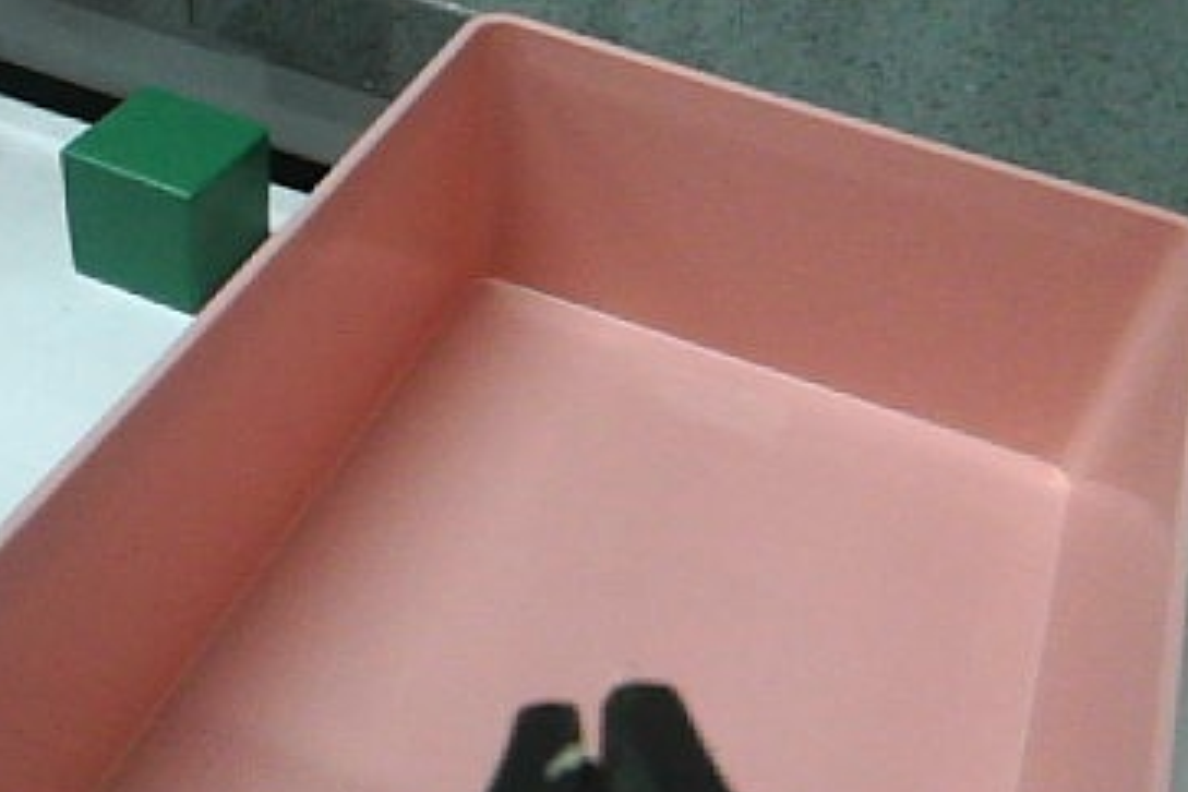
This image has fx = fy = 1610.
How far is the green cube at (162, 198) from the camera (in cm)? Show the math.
Physical size: about 6.5 cm
Edge pixels: (132, 289), (194, 103)
Apparent size = sqrt((194 - 132)^2 + (289 - 103)^2) = 196 px
Depth = focal length * physical size / apparent size = 1610 * 6.5 / 196 = 53.4 cm
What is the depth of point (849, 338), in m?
0.53
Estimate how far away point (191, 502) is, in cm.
39.8
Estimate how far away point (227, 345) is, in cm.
39.4
